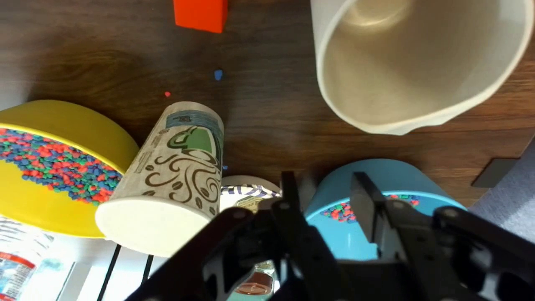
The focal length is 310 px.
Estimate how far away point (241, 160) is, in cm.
33.0
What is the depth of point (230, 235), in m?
0.106
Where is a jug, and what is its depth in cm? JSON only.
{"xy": [392, 62], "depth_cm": 17.9}
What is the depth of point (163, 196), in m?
0.187
